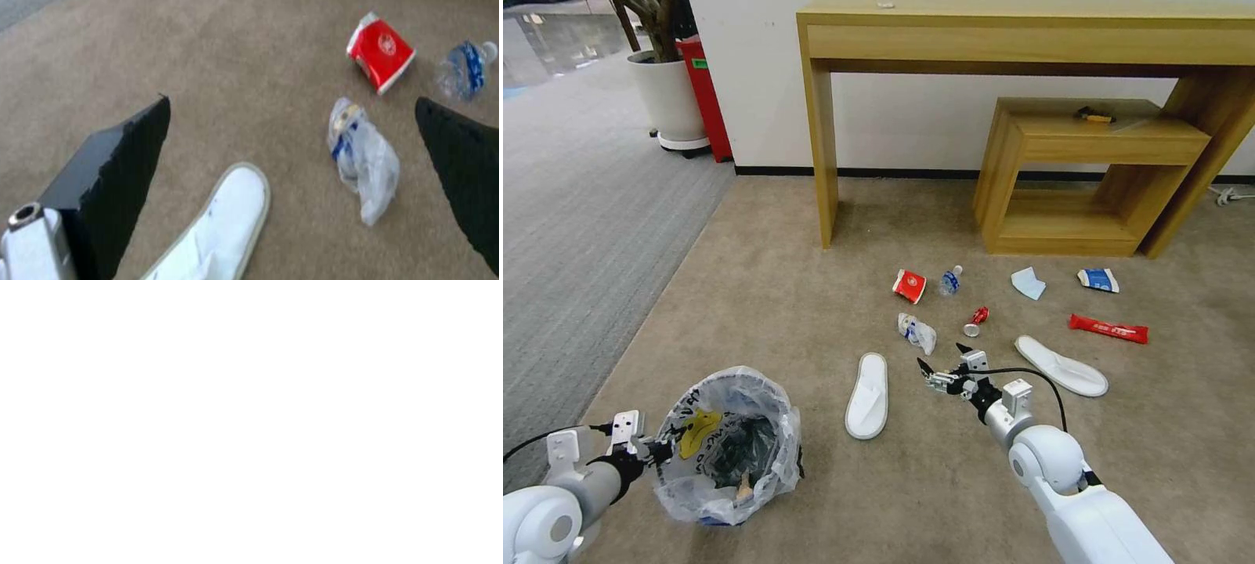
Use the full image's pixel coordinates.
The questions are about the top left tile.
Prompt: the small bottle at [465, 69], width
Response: 85 mm

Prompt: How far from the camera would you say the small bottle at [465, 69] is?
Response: 509 mm

